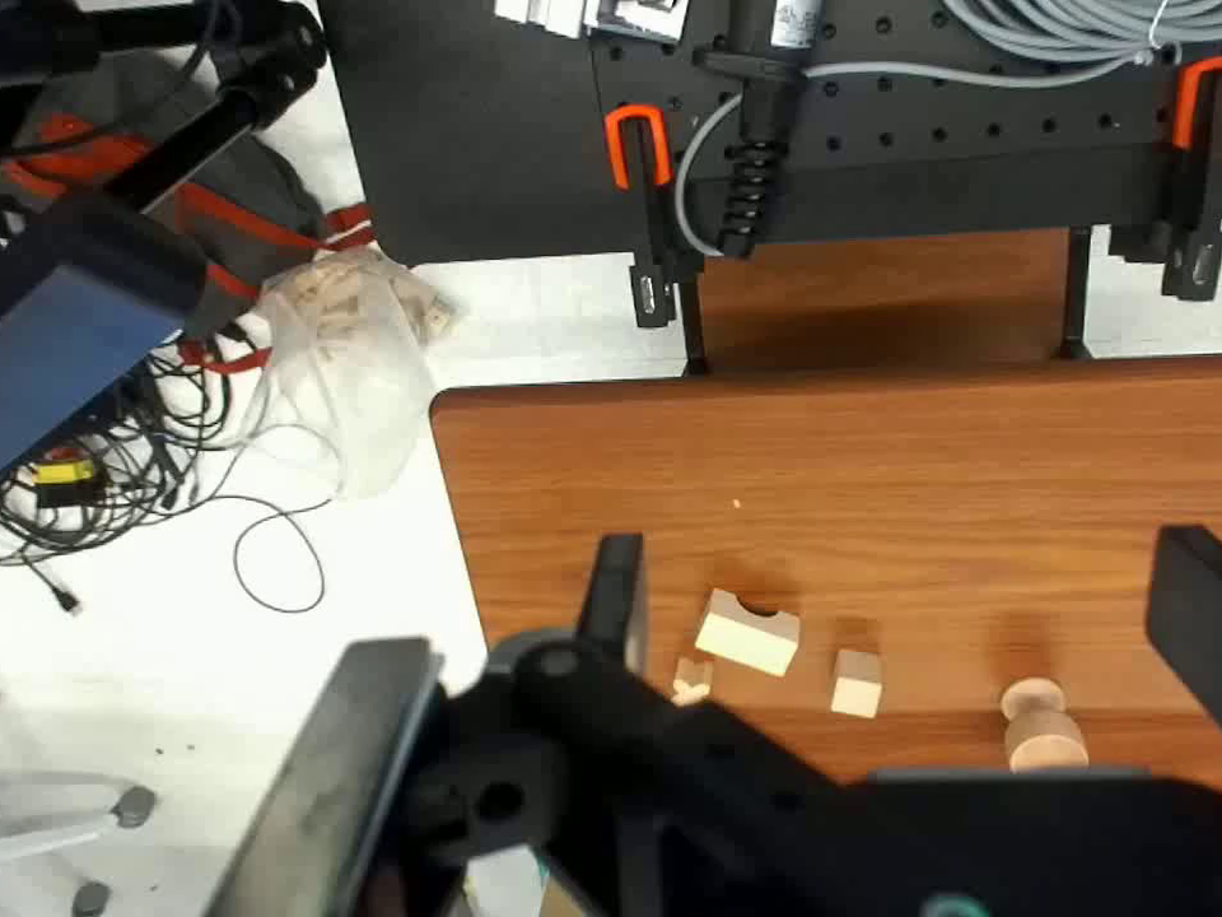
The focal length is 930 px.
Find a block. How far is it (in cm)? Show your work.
Location: (752, 638)
Edge pixels: (704, 618), (796, 648)
Size in the image = sqrt((796 - 704)^2 + (648 - 618)^2) = 97 px
True size ≈ 6.2 cm
Distance from the camera = focal length * true size / size in the image = 930 * 6.2 / 97 = 59.4 cm
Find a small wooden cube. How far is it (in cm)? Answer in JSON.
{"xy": [685, 679], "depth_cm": 64.8}
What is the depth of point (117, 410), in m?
1.39
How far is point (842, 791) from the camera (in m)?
0.09
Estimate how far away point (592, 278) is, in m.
1.34
